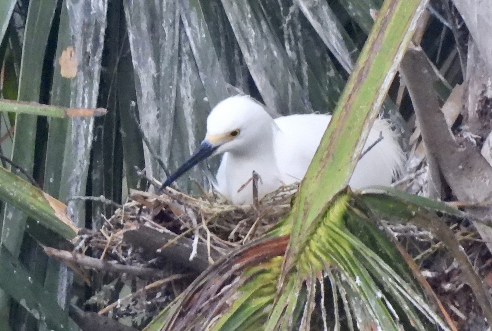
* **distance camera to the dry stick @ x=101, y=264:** 1.215m
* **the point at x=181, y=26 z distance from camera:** 1.445m
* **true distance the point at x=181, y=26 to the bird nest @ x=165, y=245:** 0.430m
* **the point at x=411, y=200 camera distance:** 0.915m
